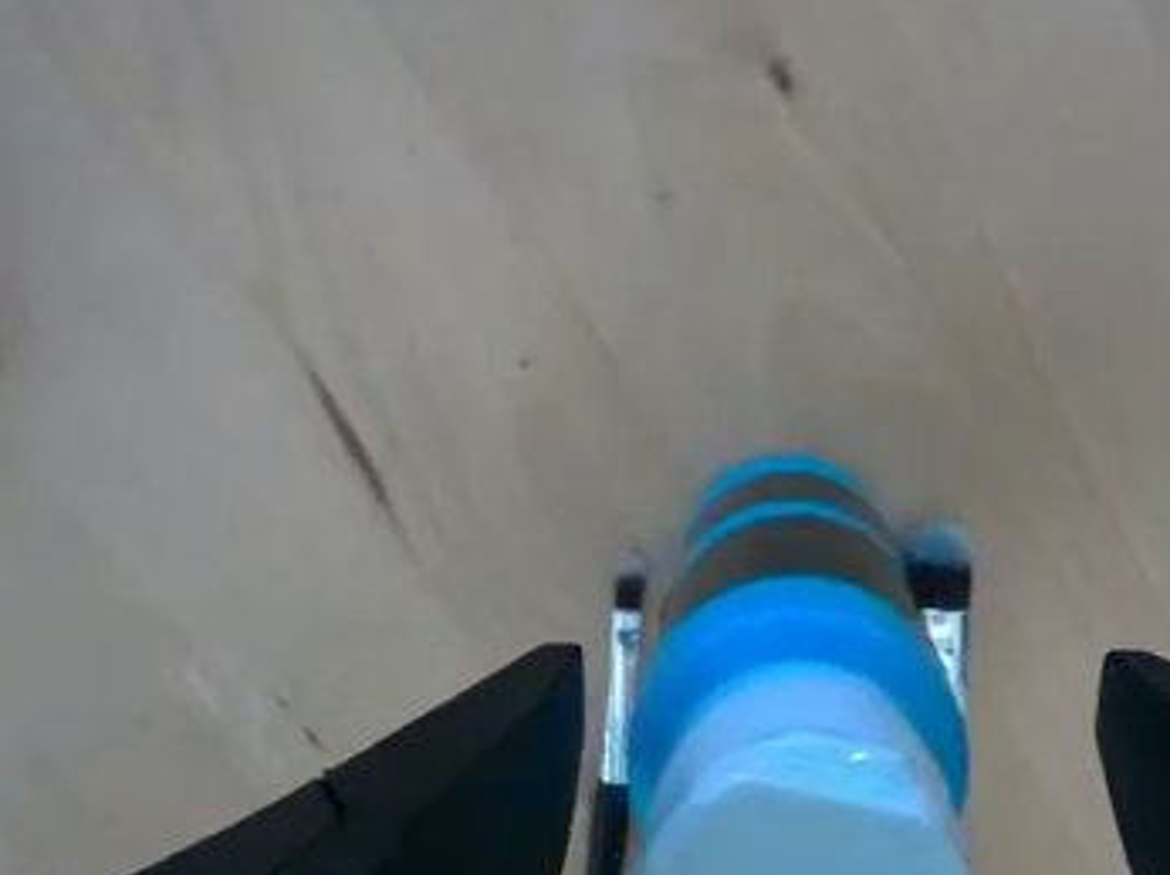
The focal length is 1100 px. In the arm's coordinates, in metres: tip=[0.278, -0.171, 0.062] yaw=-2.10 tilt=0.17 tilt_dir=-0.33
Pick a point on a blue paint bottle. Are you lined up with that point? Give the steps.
Blue paint bottle: at (796, 744)
Where the gripper would land: (838, 694)
Gap right in the image ≈ -0.004 m
Gap up in the image ≈ 0.006 m (as if seen from straight overhead; perspective puts the point's pixel below the landing spot)
Image right, in the arm's axes = (cos(yaw), sin(yaw)) = (cos(-2.10), sin(-2.10)) = (-0.505, -0.863)
Image up, in the arm's axes = (-sin(yaw), cos(yaw)) = (0.863, -0.505)
Move = gap right × image right + gap up × image up = -0.004 × (-0.505, -0.863) + 0.006 × (0.863, -0.505) = (0.007, 0.000) m
New position = tip + move = (0.278, -0.171) + (0.007, 0.000) = (0.285, -0.171) m
Distance to move = √(0.007² + 0.000²) = 0.007 m
Lined up (within 0.02 m)? 0.007 < 0.02, so yes
